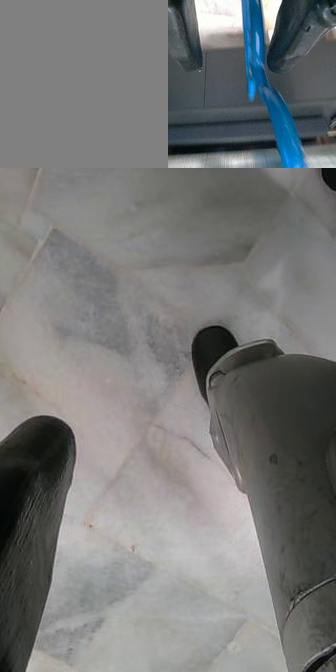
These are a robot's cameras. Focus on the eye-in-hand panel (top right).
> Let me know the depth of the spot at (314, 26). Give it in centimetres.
6.6 cm
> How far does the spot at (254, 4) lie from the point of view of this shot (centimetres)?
9.6 cm
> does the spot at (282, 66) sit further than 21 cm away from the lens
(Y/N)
N
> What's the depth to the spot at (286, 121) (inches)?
3.2 in
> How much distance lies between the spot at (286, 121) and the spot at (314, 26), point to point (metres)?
0.042 m
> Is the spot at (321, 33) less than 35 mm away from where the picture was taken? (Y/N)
N
